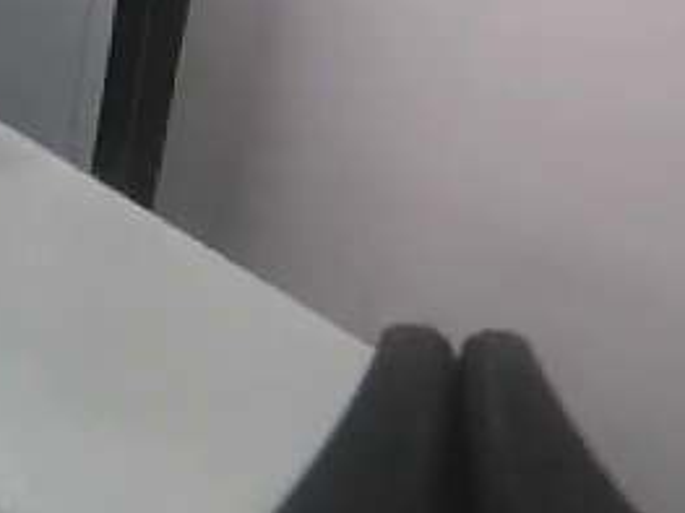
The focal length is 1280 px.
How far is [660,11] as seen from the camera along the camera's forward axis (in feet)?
3.550

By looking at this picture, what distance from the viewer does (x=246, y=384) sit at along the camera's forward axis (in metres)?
0.741

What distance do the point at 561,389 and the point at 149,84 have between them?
0.574 m

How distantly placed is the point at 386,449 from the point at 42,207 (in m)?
0.822

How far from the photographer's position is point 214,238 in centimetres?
150.3

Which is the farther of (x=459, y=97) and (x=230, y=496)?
(x=459, y=97)

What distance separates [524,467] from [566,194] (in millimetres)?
1115

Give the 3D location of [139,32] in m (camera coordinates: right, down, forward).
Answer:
(-0.223, -0.246, 1.414)

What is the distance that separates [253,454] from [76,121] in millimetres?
823

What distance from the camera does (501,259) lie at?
125.3 centimetres

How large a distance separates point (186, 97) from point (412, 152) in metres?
0.319

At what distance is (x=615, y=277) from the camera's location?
117.7 cm

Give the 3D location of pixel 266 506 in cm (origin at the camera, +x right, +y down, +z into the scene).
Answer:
(-3.5, 11.9, 64.9)

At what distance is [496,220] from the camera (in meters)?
1.244

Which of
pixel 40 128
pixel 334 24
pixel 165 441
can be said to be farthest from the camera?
pixel 40 128

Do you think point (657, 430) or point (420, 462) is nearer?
point (420, 462)

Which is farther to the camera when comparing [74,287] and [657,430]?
[657,430]

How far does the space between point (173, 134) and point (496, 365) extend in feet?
4.665

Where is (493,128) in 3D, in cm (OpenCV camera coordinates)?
(14.4, -12.1, 121.9)

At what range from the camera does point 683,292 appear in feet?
3.733

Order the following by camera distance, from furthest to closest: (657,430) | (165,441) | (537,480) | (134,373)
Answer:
(657,430) → (134,373) → (165,441) → (537,480)

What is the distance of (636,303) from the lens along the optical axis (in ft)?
3.841

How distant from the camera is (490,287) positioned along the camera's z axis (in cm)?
126.8
